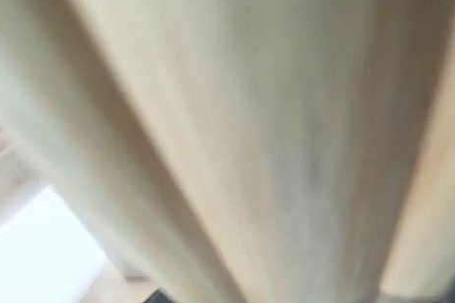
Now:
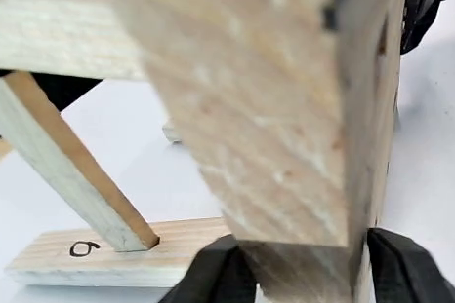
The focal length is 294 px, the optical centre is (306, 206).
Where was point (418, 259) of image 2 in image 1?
on the gripper
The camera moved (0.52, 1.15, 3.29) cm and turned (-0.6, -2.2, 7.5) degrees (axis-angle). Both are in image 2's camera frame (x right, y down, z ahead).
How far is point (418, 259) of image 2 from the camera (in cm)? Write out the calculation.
Same point in image 1: it moves with the camera, so can't triangulate
Depth ≈ 7.1 cm
